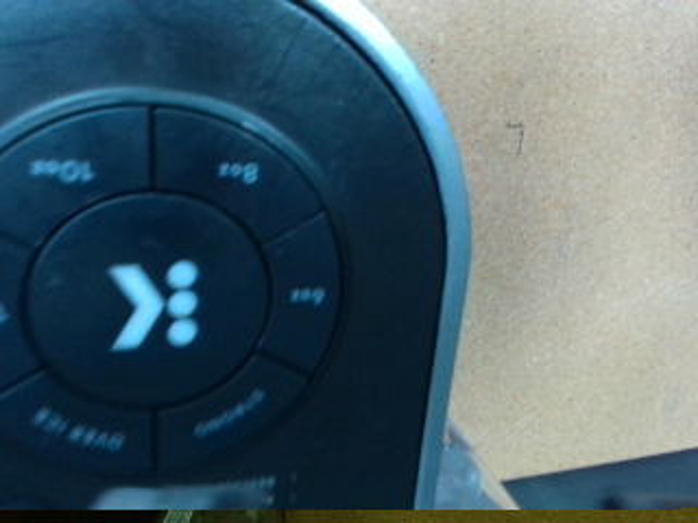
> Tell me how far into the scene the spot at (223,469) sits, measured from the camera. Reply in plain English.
The spot at (223,469) has a depth from the camera of 12.9 cm.
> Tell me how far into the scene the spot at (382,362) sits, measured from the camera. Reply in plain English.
The spot at (382,362) has a depth from the camera of 13.2 cm.
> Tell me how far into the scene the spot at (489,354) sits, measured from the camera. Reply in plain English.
The spot at (489,354) has a depth from the camera of 53.6 cm.
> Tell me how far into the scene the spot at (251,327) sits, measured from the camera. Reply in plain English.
The spot at (251,327) has a depth from the camera of 12.0 cm.
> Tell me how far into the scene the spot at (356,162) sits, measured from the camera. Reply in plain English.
The spot at (356,162) has a depth from the camera of 11.7 cm.
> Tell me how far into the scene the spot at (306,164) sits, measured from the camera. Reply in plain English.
The spot at (306,164) has a depth from the camera of 11.4 cm.
